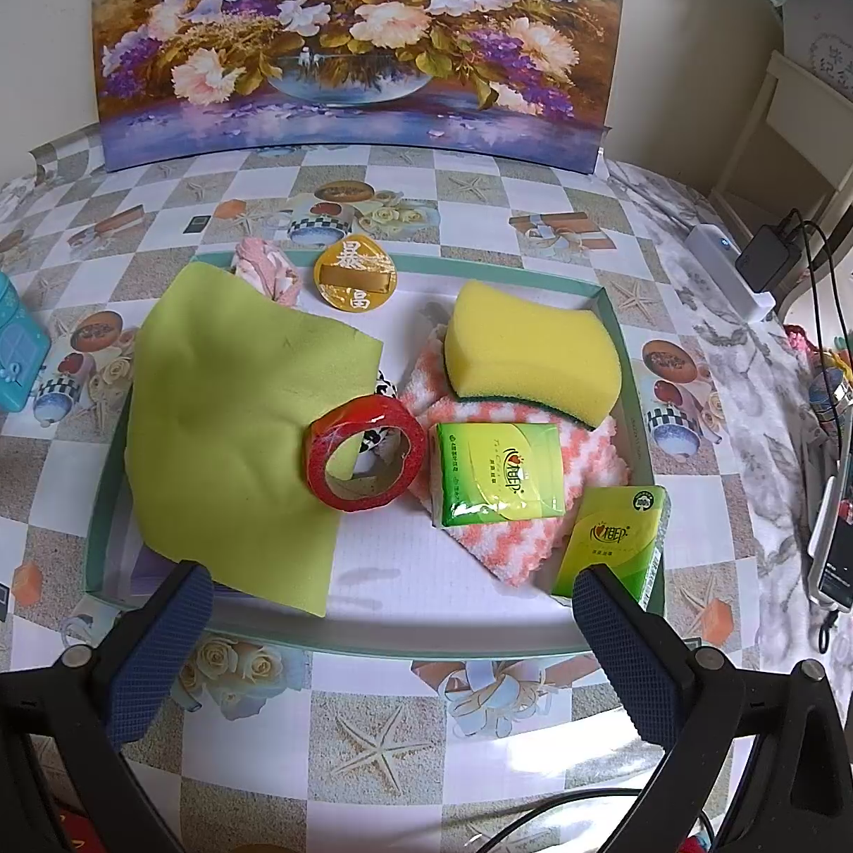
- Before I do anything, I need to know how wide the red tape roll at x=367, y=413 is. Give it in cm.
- Somewhere near 5.6 centimetres.
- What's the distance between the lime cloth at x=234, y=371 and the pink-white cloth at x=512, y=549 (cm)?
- 15.5 centimetres
